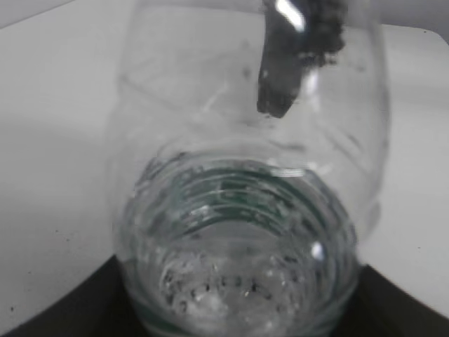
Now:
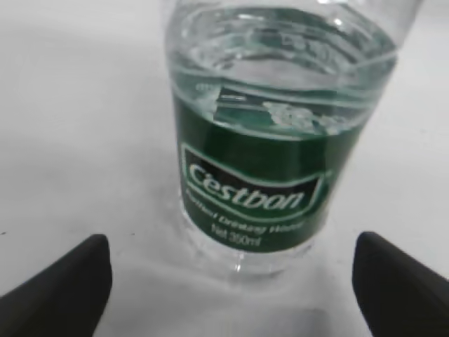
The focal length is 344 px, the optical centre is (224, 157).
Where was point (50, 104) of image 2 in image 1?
[24, 203]
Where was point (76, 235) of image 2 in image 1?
out of view
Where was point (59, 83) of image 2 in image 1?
[39, 176]
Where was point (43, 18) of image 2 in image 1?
[32, 100]
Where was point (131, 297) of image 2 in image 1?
out of view
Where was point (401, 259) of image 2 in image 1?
on the gripper
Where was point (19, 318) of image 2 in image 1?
on the gripper
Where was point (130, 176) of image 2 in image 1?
hidden
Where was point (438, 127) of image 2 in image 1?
[436, 233]
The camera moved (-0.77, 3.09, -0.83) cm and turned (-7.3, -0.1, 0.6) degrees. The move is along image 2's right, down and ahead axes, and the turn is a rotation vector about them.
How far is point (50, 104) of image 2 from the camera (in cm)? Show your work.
Same point in image 1: (24, 203)
Lens distortion: small
Without the rotation = (24, 203) rotated by (7.3, 0.1, -0.6) degrees = (27, 161)
Parallax in y = 161 − 104 = 57 px
Pixels from centre = 161 − 157 = 4 px
Depth = (focal length × move down − pixels from centre × move ahead) ÷ parallax = (344 × 3.09 − 4 × (-0.83)) ÷ 57 = (1062.96 − (-3.32)) ÷ 57 = 1066.28 ÷ 57 = 18.7 cm
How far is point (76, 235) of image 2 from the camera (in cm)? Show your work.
Same point in image 1: out of view, so can't triangulate
Depth by eye ≈ 13.6 cm
